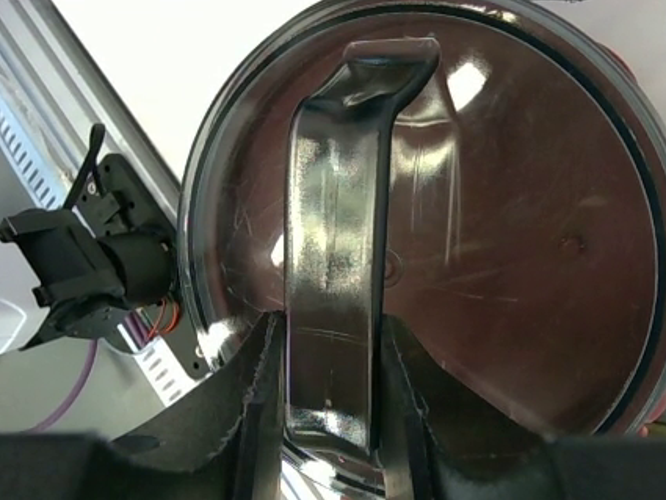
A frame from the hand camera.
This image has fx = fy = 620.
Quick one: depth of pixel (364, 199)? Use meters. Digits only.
0.117
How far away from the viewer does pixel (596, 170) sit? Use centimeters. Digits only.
14.5
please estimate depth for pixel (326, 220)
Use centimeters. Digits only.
12.0
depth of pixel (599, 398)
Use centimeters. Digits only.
15.0
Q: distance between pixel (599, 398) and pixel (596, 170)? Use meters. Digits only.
0.056
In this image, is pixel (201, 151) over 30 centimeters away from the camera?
Nope.
